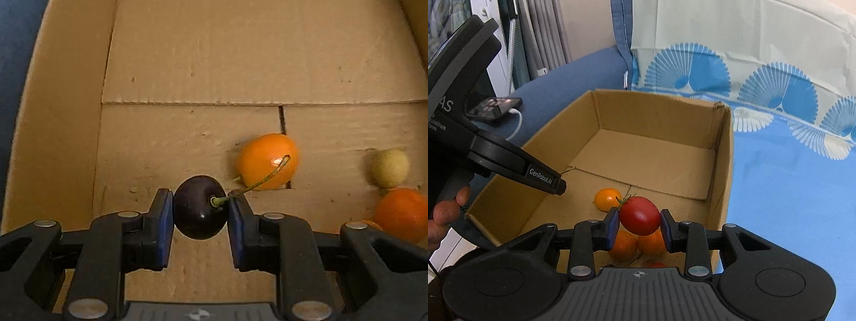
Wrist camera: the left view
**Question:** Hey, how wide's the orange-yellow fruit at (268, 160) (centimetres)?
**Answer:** 4.0

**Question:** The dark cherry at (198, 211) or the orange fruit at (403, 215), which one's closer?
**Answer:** dark cherry

